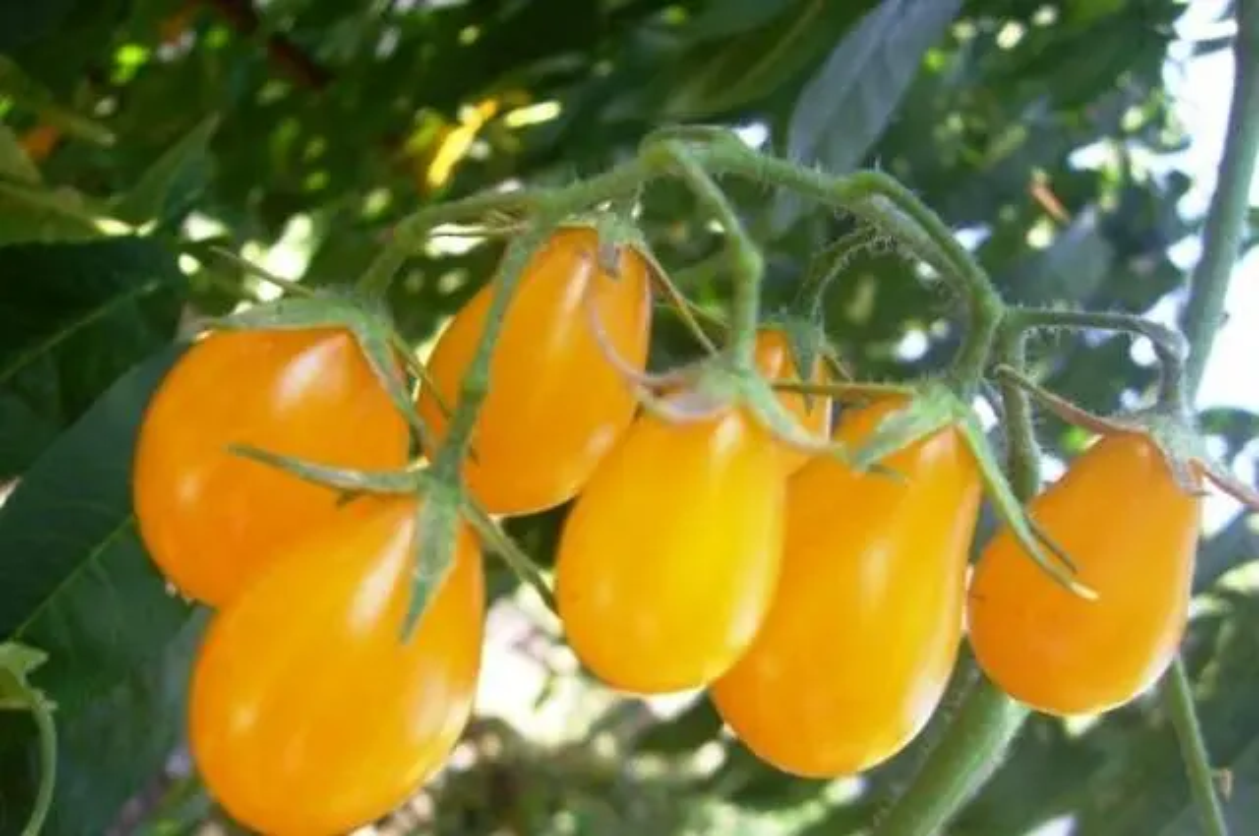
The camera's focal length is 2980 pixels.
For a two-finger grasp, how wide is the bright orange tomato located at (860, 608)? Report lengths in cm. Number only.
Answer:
2.3
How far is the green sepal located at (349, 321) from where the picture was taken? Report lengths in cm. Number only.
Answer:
37.1
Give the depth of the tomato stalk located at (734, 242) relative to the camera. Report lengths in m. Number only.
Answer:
0.348
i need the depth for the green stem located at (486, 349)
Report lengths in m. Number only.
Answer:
0.348
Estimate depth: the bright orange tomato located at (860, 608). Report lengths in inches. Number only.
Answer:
14.0
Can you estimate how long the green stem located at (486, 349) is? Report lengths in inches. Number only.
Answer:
1.3
